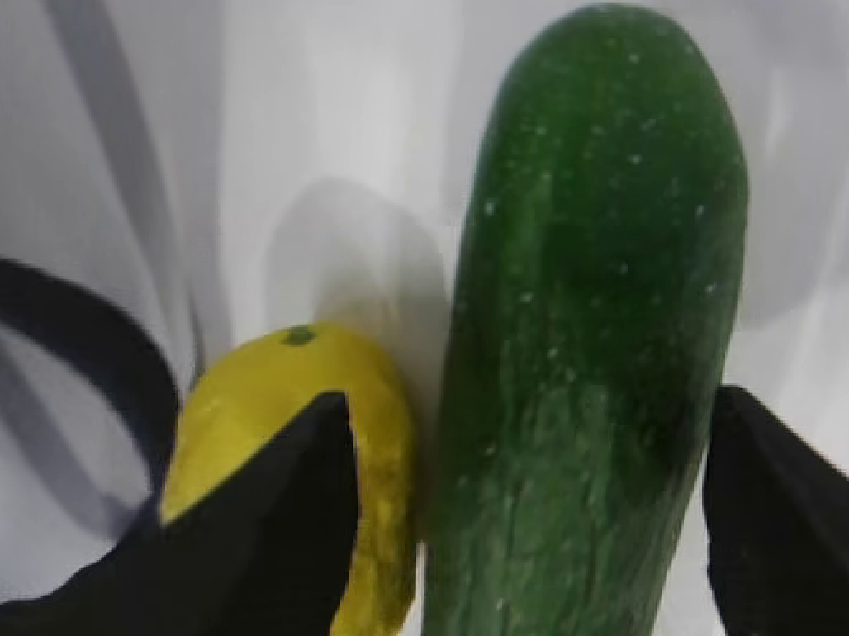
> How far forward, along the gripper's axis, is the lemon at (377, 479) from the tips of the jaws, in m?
0.038 m from the fingertips.
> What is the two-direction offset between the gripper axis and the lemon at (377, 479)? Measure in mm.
It's 30 mm left and 36 mm down.
